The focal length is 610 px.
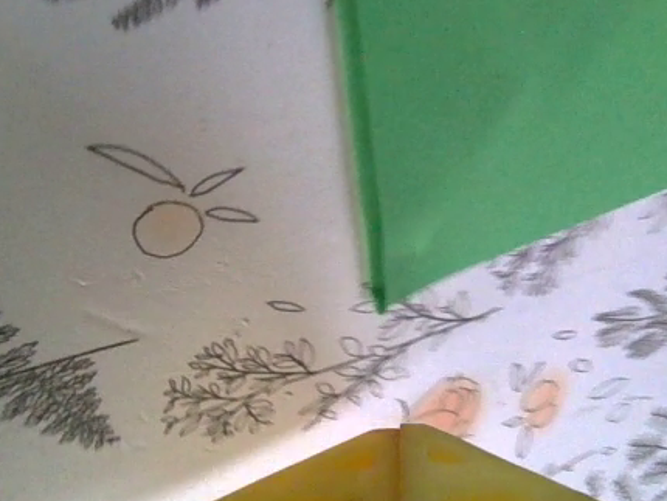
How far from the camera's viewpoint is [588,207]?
0.360 feet

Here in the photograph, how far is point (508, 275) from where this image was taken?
0.11 meters

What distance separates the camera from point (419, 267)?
0.10m

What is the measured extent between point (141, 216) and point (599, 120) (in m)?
0.08

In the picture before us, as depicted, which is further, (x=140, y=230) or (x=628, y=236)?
(x=628, y=236)

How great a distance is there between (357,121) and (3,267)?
4.7 centimetres

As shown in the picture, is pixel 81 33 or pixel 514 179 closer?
pixel 81 33

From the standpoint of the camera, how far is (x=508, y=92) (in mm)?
92

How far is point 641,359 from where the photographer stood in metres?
0.14

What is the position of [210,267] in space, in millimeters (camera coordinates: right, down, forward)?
(-17, 2, 84)

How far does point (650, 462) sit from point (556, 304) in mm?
79

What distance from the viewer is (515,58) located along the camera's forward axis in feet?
0.30

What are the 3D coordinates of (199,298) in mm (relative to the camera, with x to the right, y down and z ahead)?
(-18, 7, 85)

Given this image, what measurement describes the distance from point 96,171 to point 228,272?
0.86 inches

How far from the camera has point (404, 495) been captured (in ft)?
0.23

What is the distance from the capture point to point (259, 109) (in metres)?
0.08

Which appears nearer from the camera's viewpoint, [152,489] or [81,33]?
[81,33]
